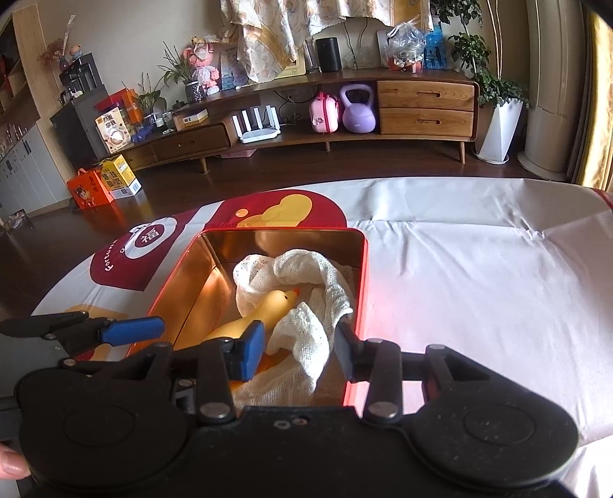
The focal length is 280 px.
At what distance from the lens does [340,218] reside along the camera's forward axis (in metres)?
0.366

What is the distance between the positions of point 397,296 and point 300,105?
162.2 centimetres

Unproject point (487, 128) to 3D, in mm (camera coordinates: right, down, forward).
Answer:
(967, -684, 1127)

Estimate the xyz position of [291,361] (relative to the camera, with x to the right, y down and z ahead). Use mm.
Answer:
(-7, 76, 209)

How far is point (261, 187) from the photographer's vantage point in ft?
4.684

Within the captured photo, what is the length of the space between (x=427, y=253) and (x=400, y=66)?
4.313 feet

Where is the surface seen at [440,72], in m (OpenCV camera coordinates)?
(0.731, -0.980, 1.115)

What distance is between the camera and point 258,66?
133.9cm

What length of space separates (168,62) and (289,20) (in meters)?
0.891

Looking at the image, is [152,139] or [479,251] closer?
[479,251]

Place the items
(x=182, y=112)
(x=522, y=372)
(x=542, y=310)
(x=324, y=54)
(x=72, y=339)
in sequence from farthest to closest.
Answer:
(x=182, y=112) → (x=324, y=54) → (x=542, y=310) → (x=522, y=372) → (x=72, y=339)

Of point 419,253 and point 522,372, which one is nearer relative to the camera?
point 522,372

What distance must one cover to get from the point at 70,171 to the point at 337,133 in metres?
2.396

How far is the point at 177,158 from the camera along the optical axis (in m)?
1.632

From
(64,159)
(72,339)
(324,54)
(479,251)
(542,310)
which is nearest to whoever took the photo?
(72,339)

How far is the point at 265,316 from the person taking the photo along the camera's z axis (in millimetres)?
234

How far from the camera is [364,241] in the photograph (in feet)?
0.783

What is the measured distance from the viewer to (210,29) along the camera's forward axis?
124.4cm

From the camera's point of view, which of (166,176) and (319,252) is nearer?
(319,252)

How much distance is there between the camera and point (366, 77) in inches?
44.63

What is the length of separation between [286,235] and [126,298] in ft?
0.795

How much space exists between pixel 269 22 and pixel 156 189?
129.4 cm

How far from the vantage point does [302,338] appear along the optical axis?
184mm
